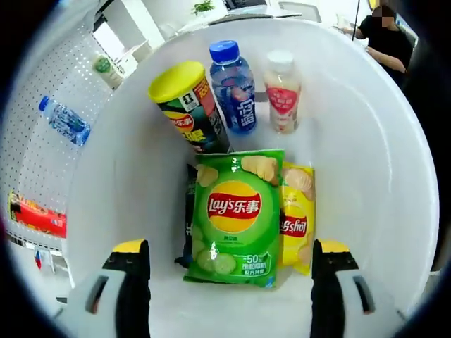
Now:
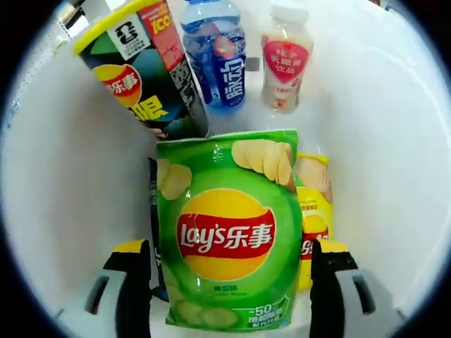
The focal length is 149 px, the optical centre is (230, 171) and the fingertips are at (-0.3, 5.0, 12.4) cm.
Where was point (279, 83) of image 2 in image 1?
[278, 114]
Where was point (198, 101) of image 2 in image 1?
[223, 130]
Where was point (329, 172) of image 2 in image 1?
[314, 180]
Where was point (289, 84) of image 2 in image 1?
[286, 115]
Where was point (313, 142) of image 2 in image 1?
[306, 157]
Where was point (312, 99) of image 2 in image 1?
[307, 123]
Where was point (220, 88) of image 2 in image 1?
[237, 119]
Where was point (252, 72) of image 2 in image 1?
[262, 103]
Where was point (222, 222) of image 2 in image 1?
[232, 197]
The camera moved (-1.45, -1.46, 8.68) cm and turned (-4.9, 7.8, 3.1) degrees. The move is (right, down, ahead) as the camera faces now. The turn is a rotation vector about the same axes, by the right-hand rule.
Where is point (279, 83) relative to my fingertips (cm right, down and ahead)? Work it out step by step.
Match in image 1: (278, 114)
Lens distortion: large, but it has little effect on this depth
Corrected for the turn = (278, 114) rotated by (4.9, -7.8, -3.1) degrees = (254, 99)
Shift in x = 254 - 279 = -25 px
Pixels from centre = 254 - 230 = 24 px
Depth = (focal length * move right - pixels from centre * move ahead) / shift = (149 * (-1.45) - 24 * 8.68) / (-25) = (-216.05 - 208.32) / (-25) = -424.37 / (-25) = 17.0 cm
Right of the camera: about 6.7 cm
Down from the camera: about -12.0 cm
From the fingertips = (right, down, depth) - fingertips = (6.7, -12.0, 17.0) - (-0.3, 5.0, 12.4) = (7.0, -17.0, 4.6) cm
Between the fingers? no
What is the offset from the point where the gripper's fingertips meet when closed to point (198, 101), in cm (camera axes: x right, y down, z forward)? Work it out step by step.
Match in image 1: (223, 130)
Lens distortion: too large to triangulate
Estimated depth: about 12.9 cm
Right of the camera: about -3.1 cm
Down from the camera: about -6.7 cm
From the fingertips = (right, down, depth) - fingertips = (-3.1, -6.7, 12.9) - (-0.3, 5.0, 12.4) = (-2.8, -11.7, 0.5) cm
Between the fingers? no
